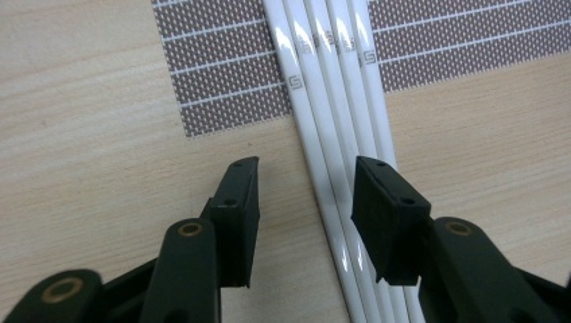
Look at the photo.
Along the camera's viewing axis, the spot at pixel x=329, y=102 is 11 cm out.
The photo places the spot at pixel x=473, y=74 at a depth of 13 cm.
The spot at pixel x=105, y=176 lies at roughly 11 cm from the camera.
